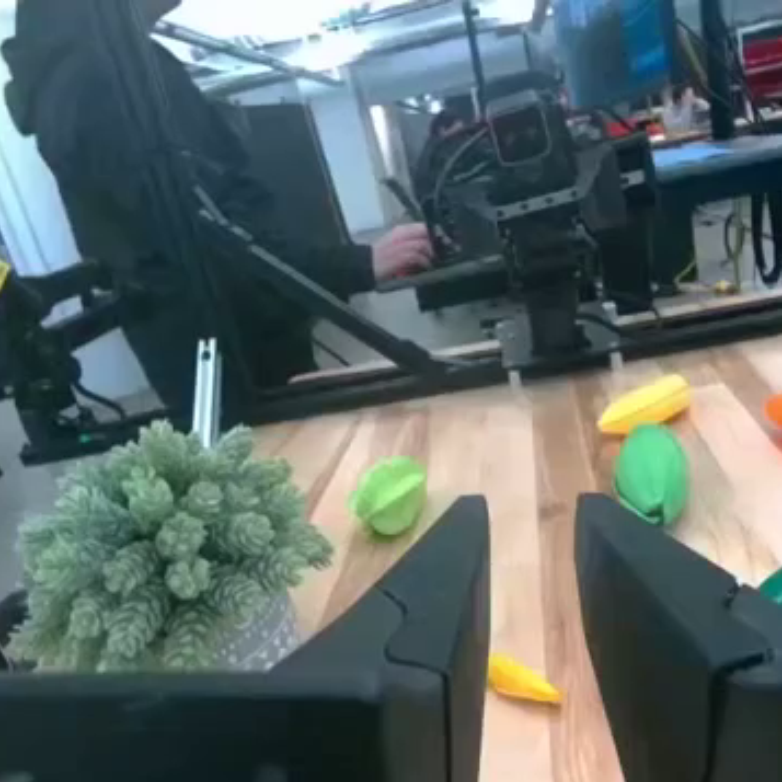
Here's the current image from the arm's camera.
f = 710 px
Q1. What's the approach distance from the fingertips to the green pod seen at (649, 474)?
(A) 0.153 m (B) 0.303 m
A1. B

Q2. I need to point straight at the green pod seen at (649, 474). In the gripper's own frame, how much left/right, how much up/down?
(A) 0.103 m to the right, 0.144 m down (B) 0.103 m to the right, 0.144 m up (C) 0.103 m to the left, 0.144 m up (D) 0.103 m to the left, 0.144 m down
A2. A

